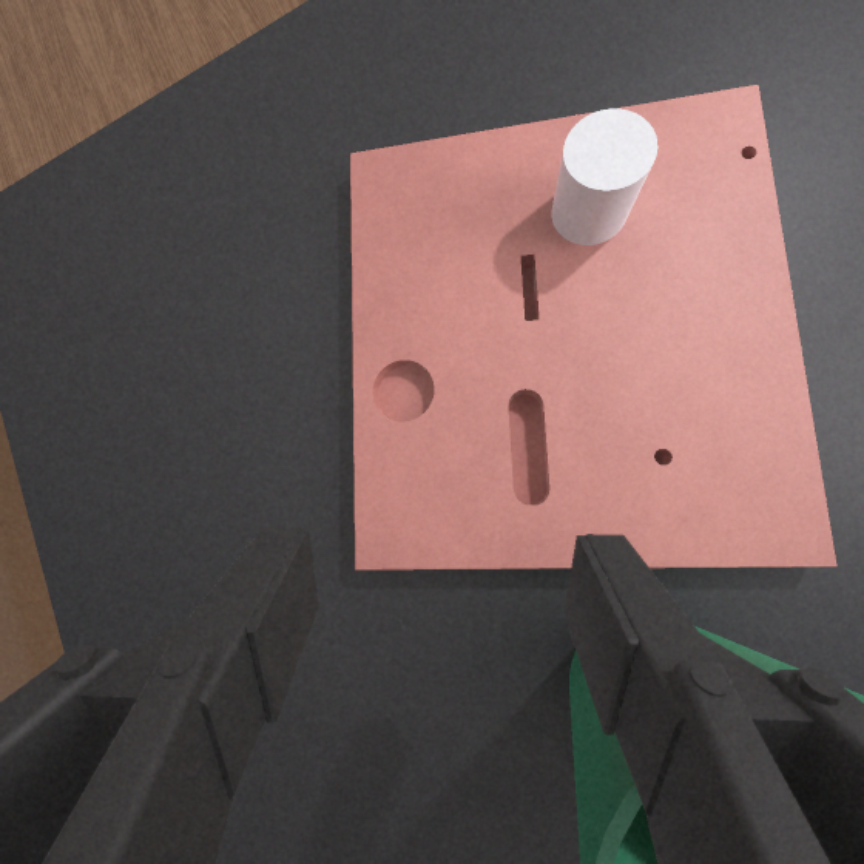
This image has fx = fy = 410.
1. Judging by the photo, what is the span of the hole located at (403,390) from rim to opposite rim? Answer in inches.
1.1 inches.
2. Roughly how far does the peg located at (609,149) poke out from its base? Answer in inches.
1.4 inches.
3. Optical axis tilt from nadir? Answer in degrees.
12 deg.
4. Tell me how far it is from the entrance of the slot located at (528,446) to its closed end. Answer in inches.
0.4 inches.
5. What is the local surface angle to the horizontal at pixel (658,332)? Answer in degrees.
0 deg.
